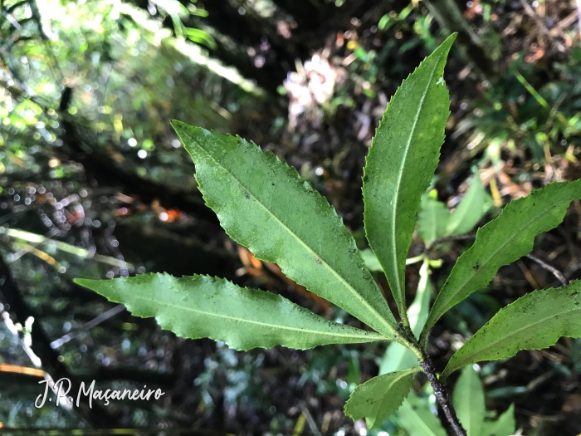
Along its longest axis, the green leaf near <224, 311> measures 10.0 cm.
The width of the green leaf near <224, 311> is 1.8 cm.
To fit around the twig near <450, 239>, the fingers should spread 0.2 cm.
